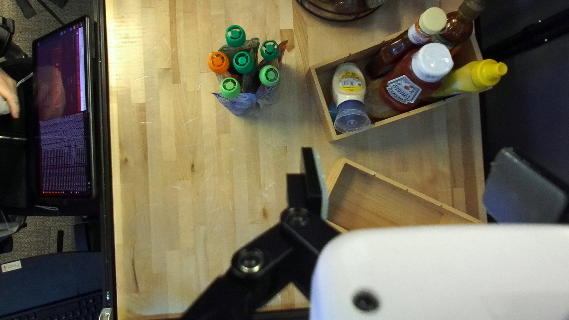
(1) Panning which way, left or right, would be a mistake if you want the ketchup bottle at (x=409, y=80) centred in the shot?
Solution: left
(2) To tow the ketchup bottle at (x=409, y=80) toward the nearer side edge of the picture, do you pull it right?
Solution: yes
